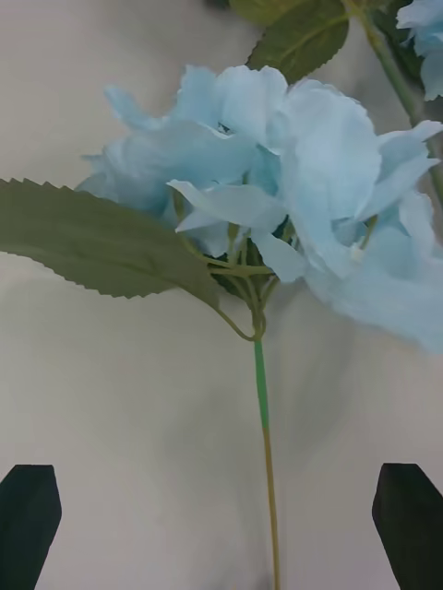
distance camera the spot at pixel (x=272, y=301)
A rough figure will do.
8 in.

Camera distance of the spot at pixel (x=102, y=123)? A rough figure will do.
7 in.

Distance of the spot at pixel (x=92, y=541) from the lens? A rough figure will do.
8 in.

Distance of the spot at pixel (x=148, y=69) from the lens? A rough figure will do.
8 in.

